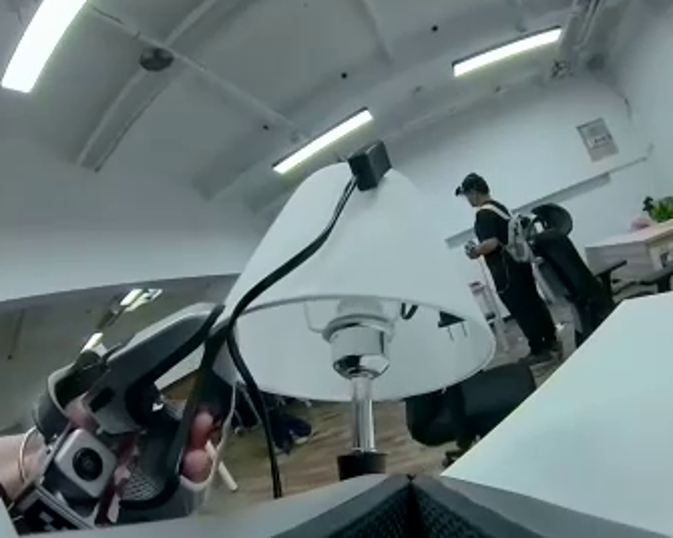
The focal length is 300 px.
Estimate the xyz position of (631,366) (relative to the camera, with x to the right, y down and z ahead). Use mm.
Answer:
(415, 124, 291)

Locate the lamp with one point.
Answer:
[368,286]

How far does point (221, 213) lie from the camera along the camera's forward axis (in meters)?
4.372

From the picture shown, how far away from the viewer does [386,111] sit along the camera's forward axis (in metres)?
3.934

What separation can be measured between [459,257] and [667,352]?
3.893m

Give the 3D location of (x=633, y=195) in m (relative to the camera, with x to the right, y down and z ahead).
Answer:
(3.817, -1.196, 2.902)

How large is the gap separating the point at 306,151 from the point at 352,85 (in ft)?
2.950

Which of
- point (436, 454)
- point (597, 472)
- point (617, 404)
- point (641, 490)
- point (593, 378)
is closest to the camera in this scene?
point (641, 490)

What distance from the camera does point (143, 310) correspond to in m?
5.784

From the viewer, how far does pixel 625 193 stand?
9.697ft

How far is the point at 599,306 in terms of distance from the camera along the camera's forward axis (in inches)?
37.89

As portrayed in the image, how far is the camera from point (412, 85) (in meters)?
3.516

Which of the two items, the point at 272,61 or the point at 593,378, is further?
the point at 272,61

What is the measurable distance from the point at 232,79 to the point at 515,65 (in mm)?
3268

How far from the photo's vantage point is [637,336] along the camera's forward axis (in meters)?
0.355

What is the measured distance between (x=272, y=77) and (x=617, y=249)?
3344 mm

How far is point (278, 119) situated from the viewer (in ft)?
10.858

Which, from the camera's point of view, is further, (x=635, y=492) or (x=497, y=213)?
(x=497, y=213)
